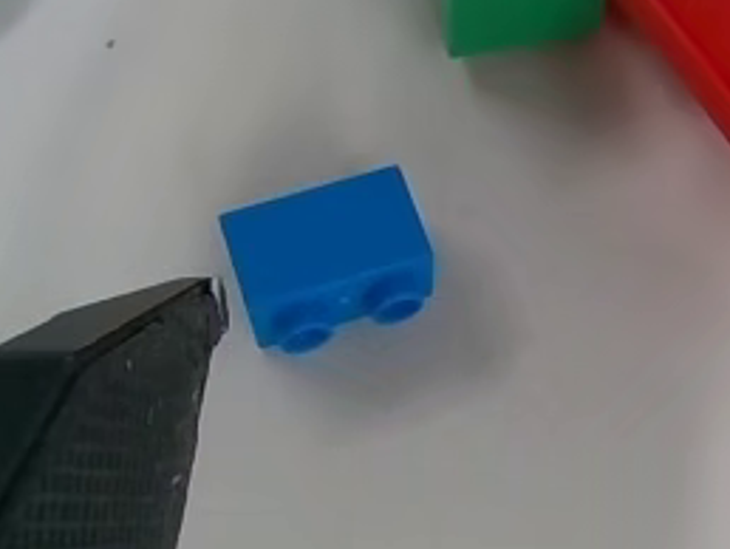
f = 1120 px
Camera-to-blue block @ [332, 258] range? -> 17.9 cm
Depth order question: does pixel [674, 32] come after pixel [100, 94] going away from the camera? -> No
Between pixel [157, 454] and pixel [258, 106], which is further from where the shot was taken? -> Pixel [258, 106]
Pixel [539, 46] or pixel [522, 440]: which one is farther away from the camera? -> Pixel [539, 46]
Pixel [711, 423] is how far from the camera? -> 19.1 cm
